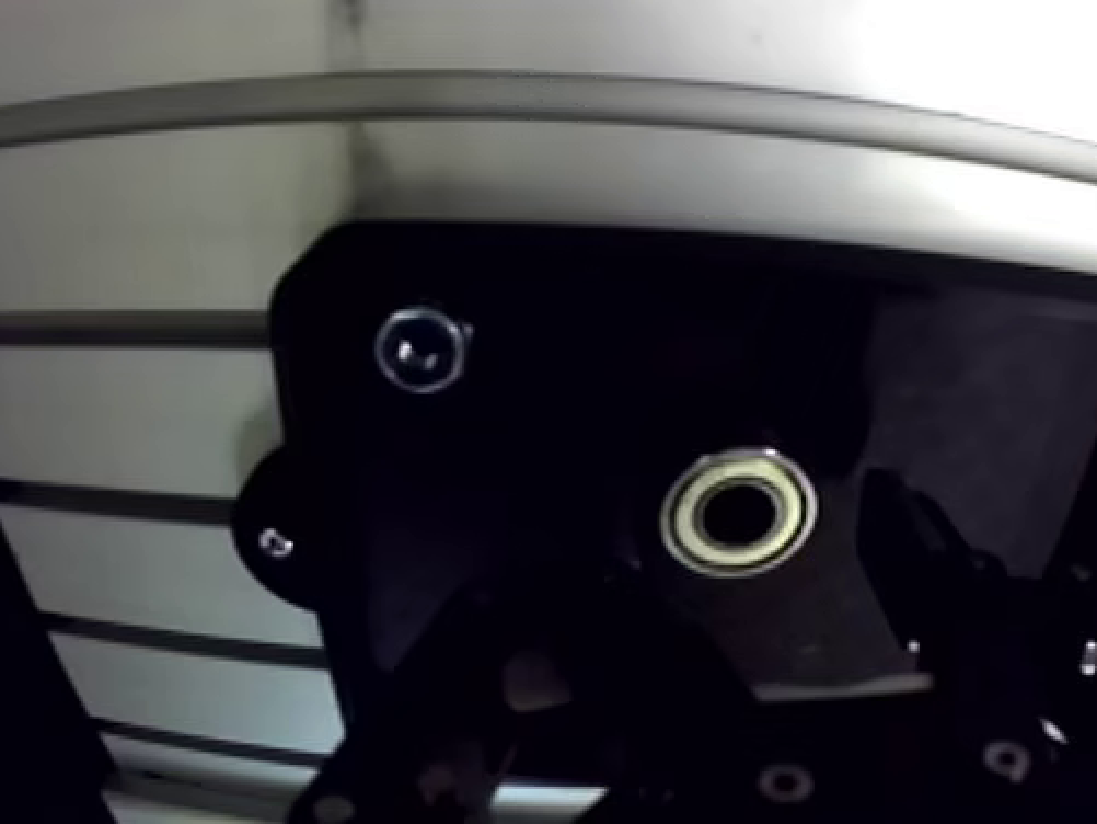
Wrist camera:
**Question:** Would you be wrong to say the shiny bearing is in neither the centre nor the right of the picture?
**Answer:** yes

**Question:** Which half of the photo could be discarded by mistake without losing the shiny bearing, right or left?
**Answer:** left

